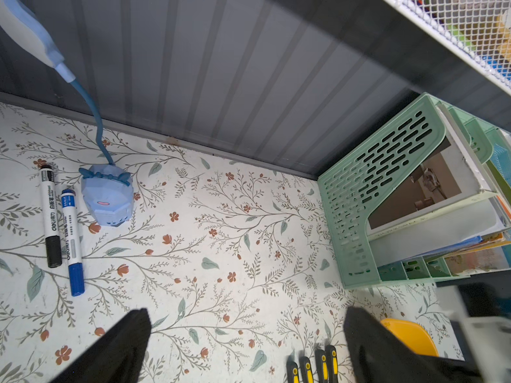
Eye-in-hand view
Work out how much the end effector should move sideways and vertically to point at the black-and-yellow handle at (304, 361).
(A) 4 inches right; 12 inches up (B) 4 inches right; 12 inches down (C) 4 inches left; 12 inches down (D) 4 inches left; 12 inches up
(B) 4 inches right; 12 inches down
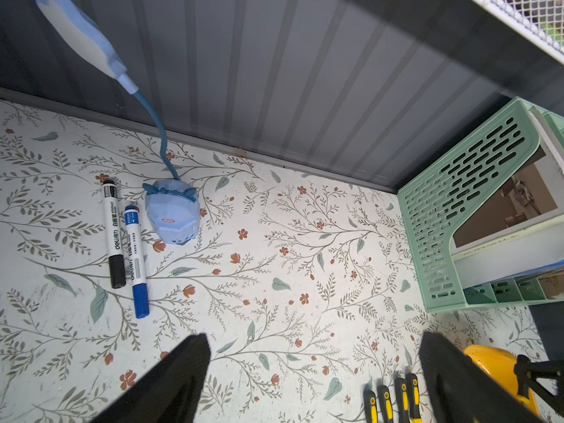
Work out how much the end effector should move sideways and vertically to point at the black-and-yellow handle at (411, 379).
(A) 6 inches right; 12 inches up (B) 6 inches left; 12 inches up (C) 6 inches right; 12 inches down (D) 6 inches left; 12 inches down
(C) 6 inches right; 12 inches down
